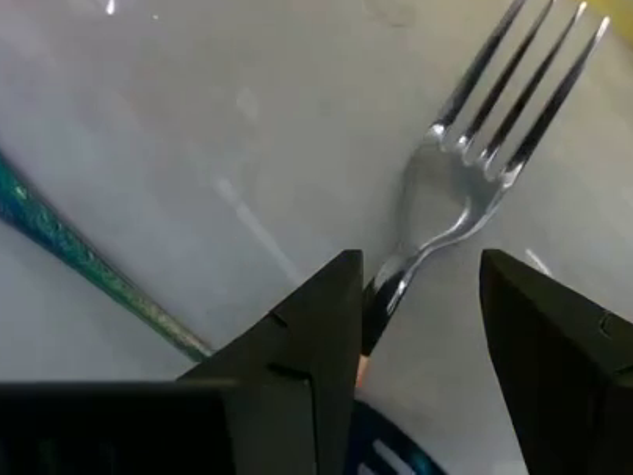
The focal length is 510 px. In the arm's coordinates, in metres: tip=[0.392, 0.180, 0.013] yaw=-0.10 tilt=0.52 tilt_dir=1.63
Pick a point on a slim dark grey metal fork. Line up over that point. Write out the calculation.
Slim dark grey metal fork: pixel (458, 184)
Spot straight below the gripper: (438, 279)
Error right in the picture ≈ 0.005 m
Error up in the picture ≈ 0.023 m
Picture right, in the arm's axes = (cos(yaw), sin(yaw)) = (cos(-0.10), sin(-0.10)) = (0.995, -0.100)
Picture up, in the arm's axes = (-sin(yaw), cos(yaw)) = (0.100, 0.995)
Move = error right · picture right + error up · picture up = 0.005 · (0.995, -0.100) + 0.023 · (0.100, 0.995) = (0.007, 0.022) m
Target = tip + move = (0.392, 0.180) + (0.007, 0.022) = (0.399, 0.202) m
Distance to move = √(0.007² + 0.022²) = 0.023 m
Lined up before the move (within 0.02 m)? 0.023 ≥ 0.02, so no
